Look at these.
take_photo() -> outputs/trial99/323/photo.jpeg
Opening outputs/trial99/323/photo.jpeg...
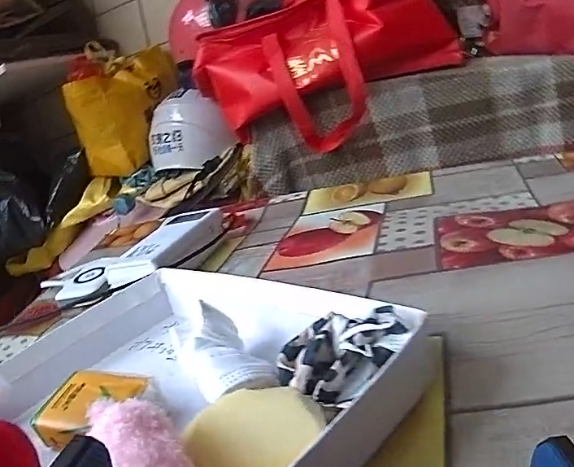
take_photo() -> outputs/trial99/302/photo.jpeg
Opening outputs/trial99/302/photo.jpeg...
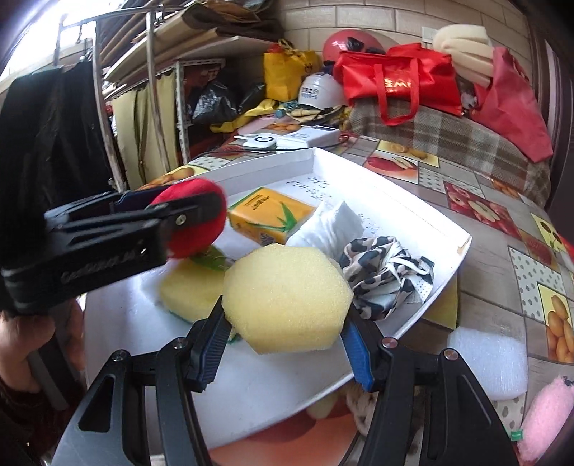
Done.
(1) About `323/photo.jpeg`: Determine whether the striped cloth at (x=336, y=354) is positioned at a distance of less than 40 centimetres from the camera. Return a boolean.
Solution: true
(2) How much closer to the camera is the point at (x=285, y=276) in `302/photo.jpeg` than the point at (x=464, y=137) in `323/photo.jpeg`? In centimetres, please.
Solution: 59.7 centimetres
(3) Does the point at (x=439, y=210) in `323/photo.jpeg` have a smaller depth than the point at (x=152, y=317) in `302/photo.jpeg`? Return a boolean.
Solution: false
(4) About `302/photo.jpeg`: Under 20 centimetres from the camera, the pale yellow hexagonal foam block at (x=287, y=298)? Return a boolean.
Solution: true
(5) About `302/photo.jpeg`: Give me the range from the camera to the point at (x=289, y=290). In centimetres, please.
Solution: 10.6 centimetres
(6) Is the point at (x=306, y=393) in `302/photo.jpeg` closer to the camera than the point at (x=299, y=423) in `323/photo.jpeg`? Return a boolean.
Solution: true
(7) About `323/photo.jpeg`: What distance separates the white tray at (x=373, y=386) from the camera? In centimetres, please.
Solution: 20.2 centimetres
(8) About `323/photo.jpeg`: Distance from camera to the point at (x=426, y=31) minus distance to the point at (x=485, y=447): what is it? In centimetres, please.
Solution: 50.1 centimetres
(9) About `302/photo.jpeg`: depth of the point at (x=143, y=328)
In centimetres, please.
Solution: 13.8 centimetres
